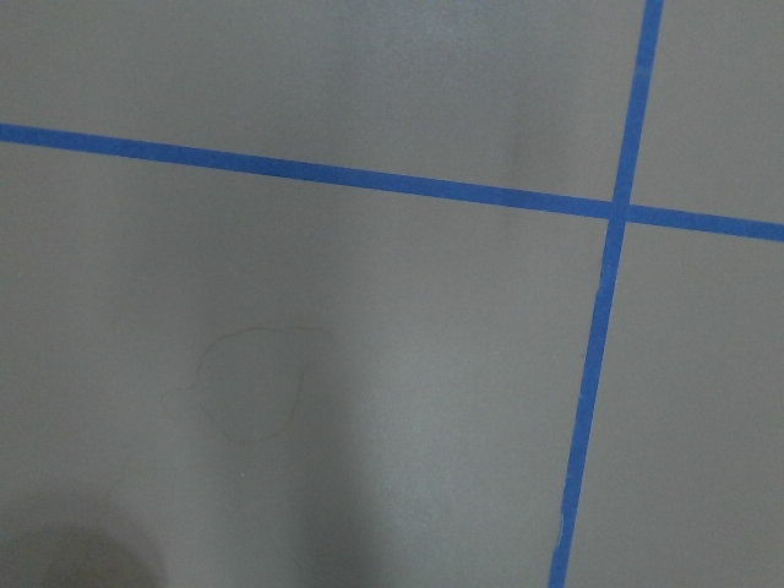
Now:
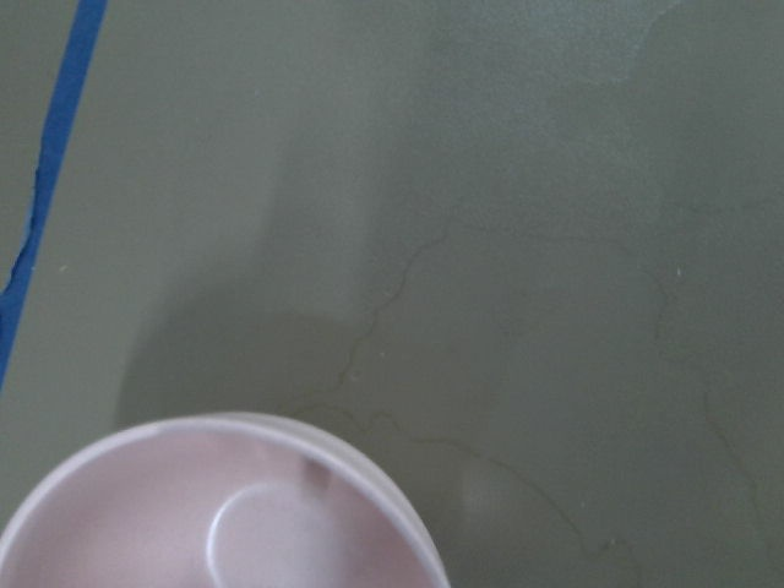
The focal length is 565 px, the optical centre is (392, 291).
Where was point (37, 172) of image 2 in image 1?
out of view
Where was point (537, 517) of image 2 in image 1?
out of view
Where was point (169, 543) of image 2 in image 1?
out of view
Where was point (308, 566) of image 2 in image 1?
out of view
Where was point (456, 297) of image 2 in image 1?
[128, 509]
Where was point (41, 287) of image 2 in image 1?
out of view
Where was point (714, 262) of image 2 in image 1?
[252, 470]
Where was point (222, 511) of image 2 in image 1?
out of view
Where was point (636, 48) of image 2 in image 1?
[188, 373]
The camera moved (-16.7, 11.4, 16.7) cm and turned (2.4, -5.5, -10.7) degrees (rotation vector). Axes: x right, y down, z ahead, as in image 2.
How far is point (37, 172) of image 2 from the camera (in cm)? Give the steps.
Same point in image 1: out of view, so can't triangulate
Estimated depth ≈ 19.0 cm
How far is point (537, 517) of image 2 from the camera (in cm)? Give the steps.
Same point in image 1: out of view, so can't triangulate
Estimated depth ≈ 17.8 cm
